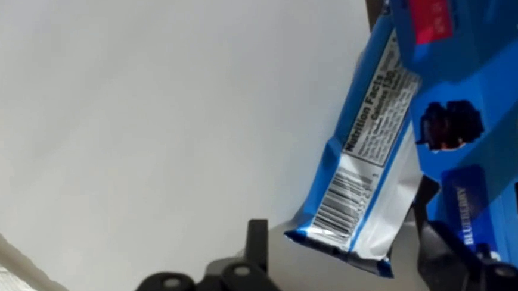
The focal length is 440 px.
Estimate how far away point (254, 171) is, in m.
0.199
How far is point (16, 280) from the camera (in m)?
0.189
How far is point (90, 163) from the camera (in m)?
0.191
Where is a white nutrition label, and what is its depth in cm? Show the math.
Pixel: (394, 84)
Edges: (368, 91), (407, 107)
Span in pixels = sqrt((407 - 368)**2 + (107 - 91)**2) = 42 px
True span ~ 1.7 cm
Distance from the camera = focal length * true span / span in pixels = 440 * 1.7 / 42 = 17.8 cm
